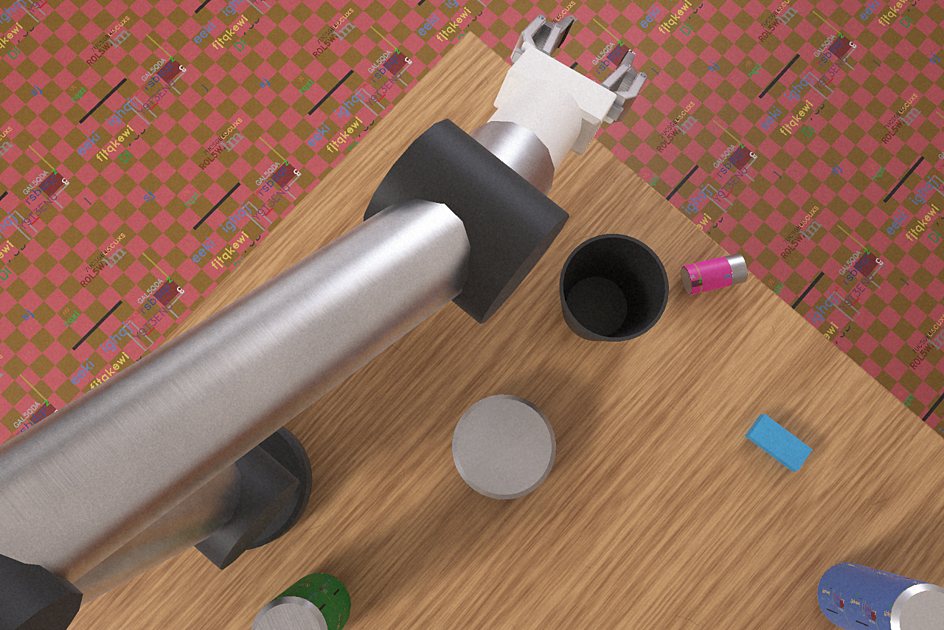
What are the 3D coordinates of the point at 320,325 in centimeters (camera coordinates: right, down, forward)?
(-7.1, 0.5, 41.2)

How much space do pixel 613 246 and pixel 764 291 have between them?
0.165 meters

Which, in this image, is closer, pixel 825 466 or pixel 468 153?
pixel 468 153

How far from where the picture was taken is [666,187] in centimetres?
141.8

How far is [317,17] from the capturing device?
1.458 metres

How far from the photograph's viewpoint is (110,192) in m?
1.405

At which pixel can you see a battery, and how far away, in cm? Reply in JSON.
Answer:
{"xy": [714, 274], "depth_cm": 74.6}

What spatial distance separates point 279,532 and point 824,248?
1.045 meters

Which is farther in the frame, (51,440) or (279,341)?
(279,341)

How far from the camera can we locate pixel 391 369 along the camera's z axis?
0.755m

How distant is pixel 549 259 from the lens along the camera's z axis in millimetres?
773

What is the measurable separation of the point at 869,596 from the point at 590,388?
0.861ft

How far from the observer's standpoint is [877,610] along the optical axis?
2.036 feet

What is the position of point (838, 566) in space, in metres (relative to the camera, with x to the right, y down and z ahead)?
(0.302, 0.207, 0.722)

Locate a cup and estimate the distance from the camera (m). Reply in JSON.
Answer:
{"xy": [613, 288], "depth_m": 0.765}

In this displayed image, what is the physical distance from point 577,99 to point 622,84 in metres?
0.089

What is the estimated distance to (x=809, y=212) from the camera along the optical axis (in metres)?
1.415

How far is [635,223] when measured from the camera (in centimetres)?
77.9

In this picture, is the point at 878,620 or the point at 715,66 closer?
the point at 878,620
